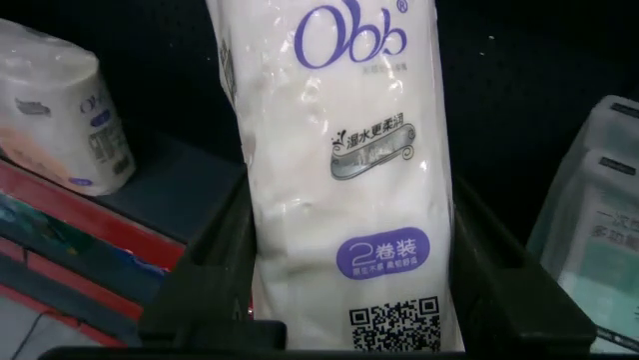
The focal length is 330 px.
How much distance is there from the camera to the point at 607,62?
366 mm

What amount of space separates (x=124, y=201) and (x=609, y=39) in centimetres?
57.5

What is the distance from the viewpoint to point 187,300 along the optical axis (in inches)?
2.79

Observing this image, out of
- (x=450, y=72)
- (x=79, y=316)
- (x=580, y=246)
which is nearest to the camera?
(x=580, y=246)

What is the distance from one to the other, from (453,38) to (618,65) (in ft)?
0.58

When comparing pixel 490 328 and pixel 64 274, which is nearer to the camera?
pixel 490 328

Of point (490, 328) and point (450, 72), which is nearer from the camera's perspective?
point (490, 328)

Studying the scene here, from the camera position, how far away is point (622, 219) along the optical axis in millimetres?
347

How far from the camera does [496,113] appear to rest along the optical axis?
43.9 centimetres

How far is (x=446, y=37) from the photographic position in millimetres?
404

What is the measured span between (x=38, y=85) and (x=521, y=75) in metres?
0.51

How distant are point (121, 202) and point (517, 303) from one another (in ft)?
1.40

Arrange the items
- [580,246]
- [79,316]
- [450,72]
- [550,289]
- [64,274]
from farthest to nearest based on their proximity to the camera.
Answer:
[79,316] > [64,274] > [450,72] > [580,246] > [550,289]

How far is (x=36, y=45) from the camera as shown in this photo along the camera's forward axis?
0.30 meters

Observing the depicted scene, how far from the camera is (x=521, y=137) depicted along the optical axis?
0.45 metres

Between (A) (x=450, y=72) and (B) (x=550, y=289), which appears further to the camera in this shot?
(A) (x=450, y=72)

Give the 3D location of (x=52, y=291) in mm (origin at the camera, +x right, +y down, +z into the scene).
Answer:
(-752, 317, 948)

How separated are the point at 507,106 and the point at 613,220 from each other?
6.80 inches

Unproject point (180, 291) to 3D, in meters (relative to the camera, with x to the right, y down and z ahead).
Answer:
(-0.030, 0.024, 0.073)

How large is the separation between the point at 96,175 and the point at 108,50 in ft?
1.16

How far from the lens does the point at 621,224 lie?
34.6cm

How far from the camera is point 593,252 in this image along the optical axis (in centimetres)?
33.8

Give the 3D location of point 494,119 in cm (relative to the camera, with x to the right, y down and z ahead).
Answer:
(24.1, -8.2, 44.5)
